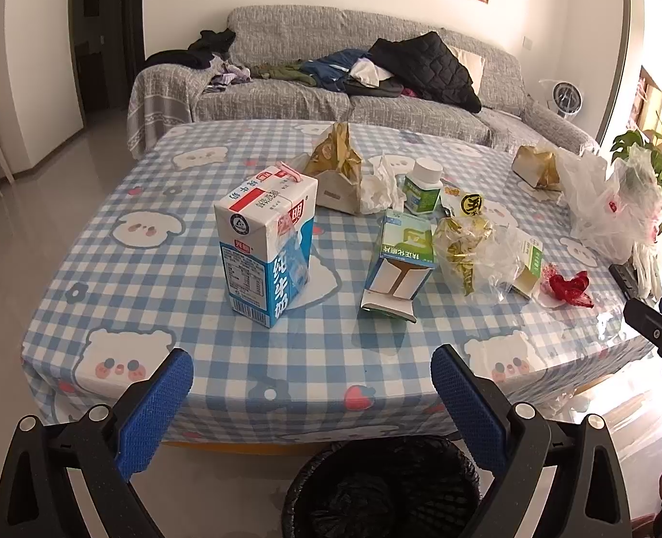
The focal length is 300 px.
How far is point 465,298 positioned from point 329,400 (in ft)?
0.58

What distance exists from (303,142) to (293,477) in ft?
2.24

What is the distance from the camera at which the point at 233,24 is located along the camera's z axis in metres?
1.19

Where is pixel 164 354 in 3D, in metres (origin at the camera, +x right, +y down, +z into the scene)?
(-0.134, 0.070, 0.207)

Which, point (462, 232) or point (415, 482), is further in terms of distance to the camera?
point (415, 482)

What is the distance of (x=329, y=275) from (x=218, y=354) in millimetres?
130

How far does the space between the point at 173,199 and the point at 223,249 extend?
0.23 meters

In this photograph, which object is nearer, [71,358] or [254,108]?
[71,358]

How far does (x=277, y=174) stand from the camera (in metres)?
0.20

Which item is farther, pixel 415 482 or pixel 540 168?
pixel 540 168

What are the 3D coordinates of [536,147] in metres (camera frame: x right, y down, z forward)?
(0.482, -0.279, 0.522)

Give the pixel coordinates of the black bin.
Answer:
[380, 508]

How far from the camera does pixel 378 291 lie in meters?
0.27

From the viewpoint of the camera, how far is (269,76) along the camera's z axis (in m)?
1.23

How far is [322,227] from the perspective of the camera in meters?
0.34

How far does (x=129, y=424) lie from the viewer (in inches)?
2.25

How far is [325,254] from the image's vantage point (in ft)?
1.02

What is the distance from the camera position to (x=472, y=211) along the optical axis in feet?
1.30
